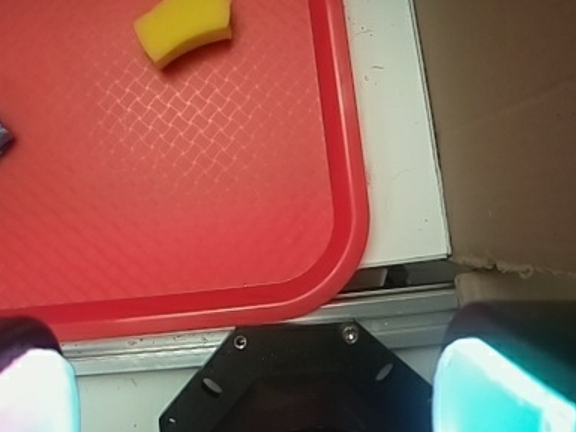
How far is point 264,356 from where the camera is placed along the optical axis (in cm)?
22.9

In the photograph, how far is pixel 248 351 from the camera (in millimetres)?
229

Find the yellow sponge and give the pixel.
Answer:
(183, 14)

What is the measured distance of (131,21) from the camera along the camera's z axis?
0.233 metres

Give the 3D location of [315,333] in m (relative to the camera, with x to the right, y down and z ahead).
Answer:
(0.013, 0.054, 0.232)

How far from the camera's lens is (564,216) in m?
0.168

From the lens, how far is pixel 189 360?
0.784 ft

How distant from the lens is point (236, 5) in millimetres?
238

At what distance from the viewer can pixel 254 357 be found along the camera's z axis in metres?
0.229

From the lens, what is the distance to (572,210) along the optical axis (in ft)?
0.540
